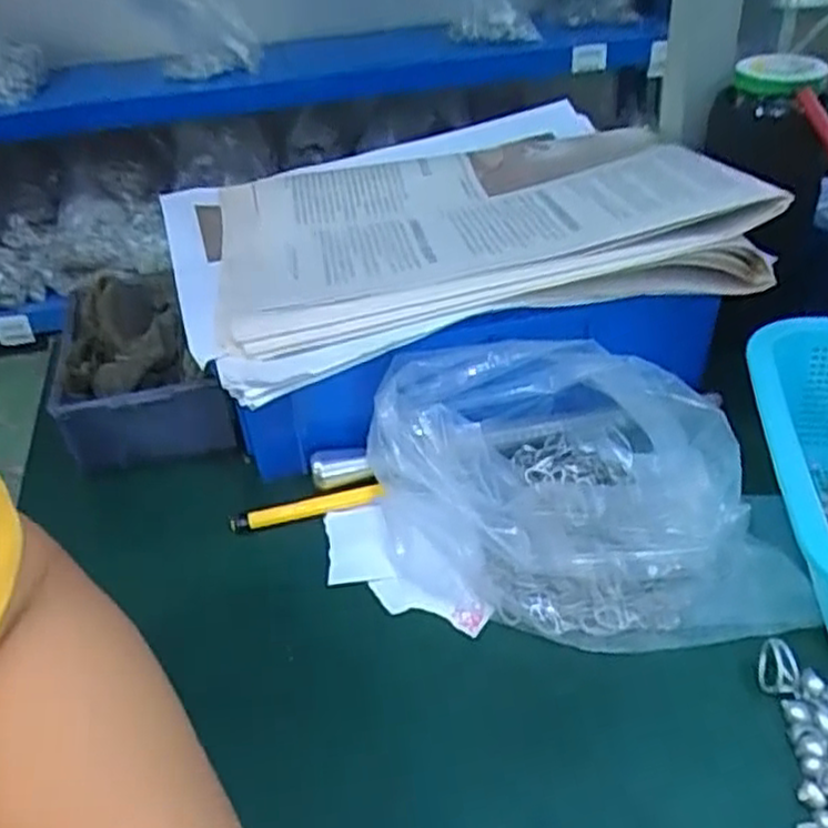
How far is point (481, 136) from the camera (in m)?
0.451
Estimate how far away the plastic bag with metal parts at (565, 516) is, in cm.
37.9
